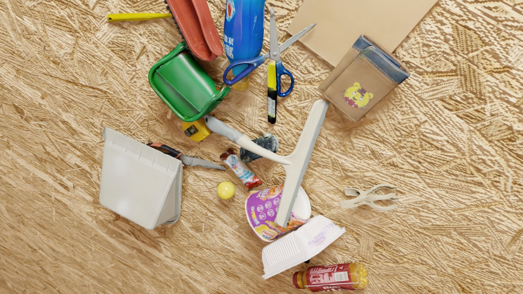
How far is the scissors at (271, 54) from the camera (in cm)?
59.0
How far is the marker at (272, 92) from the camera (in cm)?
66.5
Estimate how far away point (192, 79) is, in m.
0.662
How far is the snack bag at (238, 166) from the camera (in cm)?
79.2
